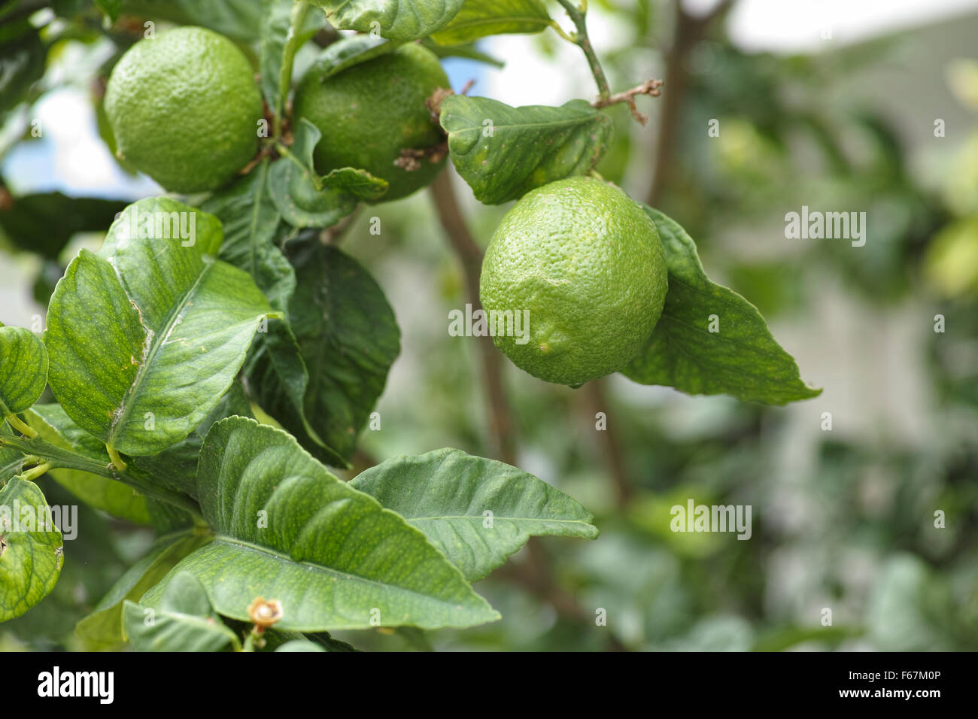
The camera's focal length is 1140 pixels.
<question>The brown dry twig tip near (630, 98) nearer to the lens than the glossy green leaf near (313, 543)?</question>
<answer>Nope</answer>
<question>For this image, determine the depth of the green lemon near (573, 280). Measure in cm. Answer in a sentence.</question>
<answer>Relative to the camera, the green lemon near (573, 280) sits at a depth of 33.6 cm.</answer>
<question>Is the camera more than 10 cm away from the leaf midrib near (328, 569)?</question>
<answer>Yep</answer>
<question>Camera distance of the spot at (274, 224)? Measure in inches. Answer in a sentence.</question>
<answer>Along the camera's viewing axis, the spot at (274, 224) is 15.6 in out.</answer>
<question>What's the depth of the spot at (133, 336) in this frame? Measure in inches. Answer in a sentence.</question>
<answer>The z-distance from the camera to the spot at (133, 336) is 13.7 in.</answer>
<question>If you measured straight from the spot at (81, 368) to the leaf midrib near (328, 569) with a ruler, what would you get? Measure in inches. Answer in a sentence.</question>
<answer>The 3D distance between the spot at (81, 368) and the leaf midrib near (328, 569) comes to 3.9 in.</answer>
